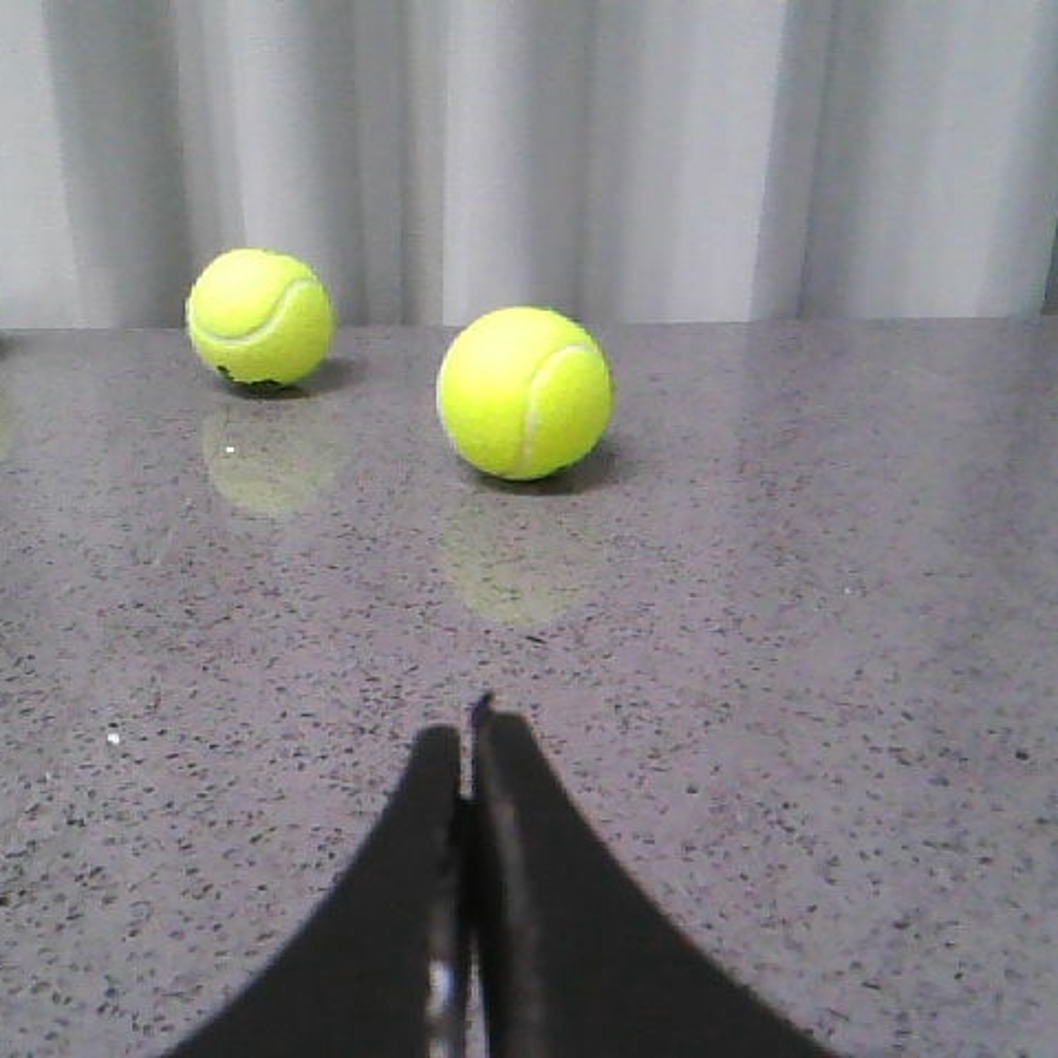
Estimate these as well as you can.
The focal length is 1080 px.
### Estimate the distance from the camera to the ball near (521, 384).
393 mm

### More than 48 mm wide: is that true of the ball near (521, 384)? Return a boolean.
true

